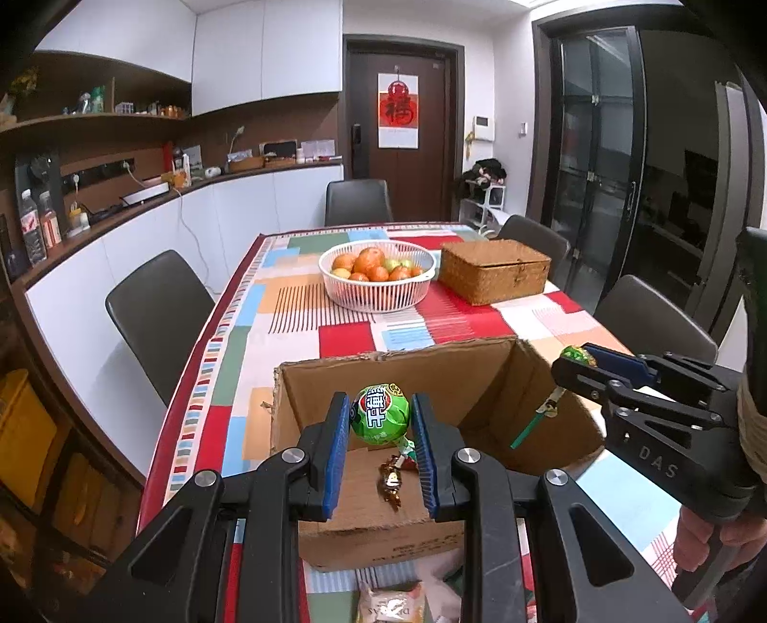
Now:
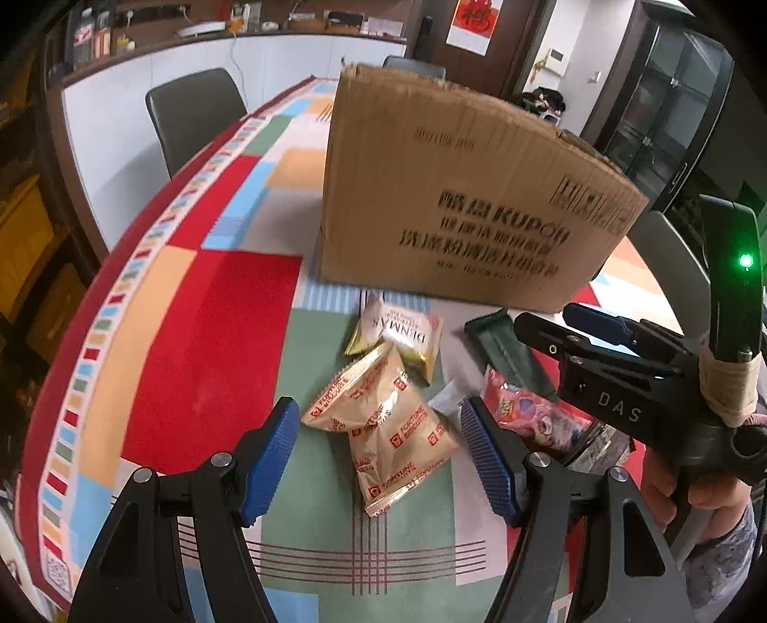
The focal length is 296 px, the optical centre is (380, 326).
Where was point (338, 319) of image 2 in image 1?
[344, 597]
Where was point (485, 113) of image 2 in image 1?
[410, 520]
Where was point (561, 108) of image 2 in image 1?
[503, 175]
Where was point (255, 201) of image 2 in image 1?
hidden
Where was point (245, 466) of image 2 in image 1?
on the gripper
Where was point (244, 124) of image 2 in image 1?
[205, 352]
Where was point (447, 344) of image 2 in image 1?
[432, 592]
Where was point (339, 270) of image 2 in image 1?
[333, 569]
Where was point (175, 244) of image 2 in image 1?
hidden
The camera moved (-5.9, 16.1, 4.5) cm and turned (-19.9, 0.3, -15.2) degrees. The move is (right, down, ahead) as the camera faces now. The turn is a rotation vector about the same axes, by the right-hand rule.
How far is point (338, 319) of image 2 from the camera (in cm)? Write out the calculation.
Same point in image 1: (344, 597)
Lens distortion: too large to triangulate
Estimated depth ≈ 21.0 cm
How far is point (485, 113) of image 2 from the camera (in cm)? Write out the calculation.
Same point in image 1: (410, 520)
Lens distortion: too large to triangulate
Estimated depth ≈ 11.5 cm
